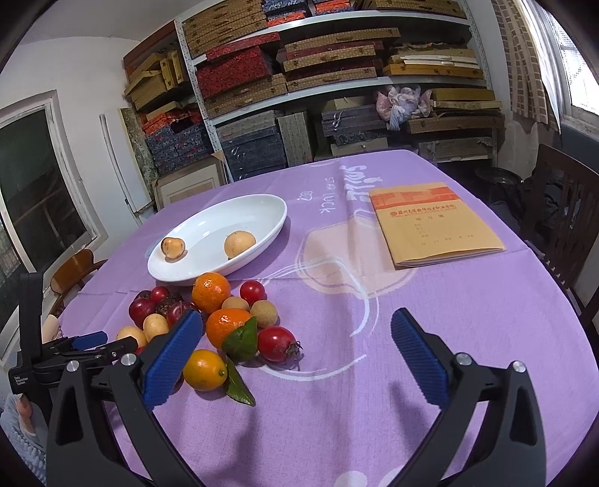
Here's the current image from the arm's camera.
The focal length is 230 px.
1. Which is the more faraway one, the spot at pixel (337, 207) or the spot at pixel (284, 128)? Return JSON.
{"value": "spot at pixel (284, 128)"}
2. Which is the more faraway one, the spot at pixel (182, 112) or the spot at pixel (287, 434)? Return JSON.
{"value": "spot at pixel (182, 112)"}
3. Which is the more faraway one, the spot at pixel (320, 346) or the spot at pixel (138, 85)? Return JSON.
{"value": "spot at pixel (138, 85)"}
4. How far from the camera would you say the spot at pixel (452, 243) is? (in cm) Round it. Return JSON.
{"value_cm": 22}
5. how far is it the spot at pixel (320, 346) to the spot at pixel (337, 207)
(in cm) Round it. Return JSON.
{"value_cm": 27}
